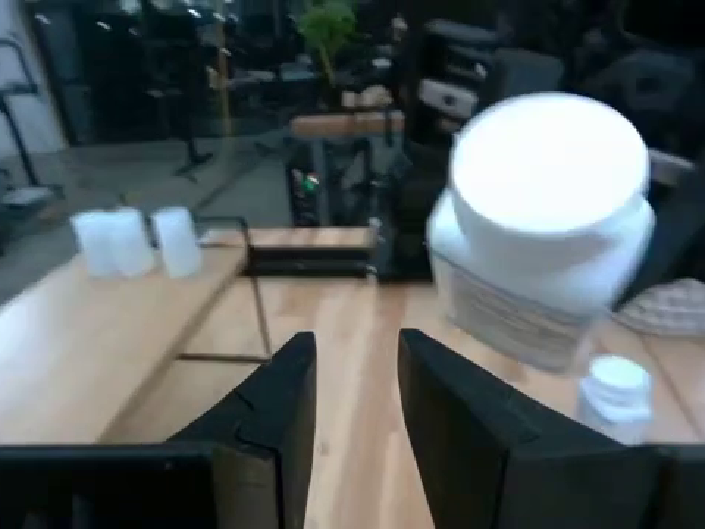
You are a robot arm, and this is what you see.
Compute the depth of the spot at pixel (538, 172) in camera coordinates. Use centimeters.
12.5 centimeters
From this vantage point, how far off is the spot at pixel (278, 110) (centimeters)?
480.9 centimeters
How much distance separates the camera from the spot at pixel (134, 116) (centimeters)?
483.2 centimeters
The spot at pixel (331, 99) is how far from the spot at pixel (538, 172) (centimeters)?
228.8 centimeters
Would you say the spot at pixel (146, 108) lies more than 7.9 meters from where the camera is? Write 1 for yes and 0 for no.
0
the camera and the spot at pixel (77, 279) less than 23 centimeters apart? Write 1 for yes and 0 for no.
0
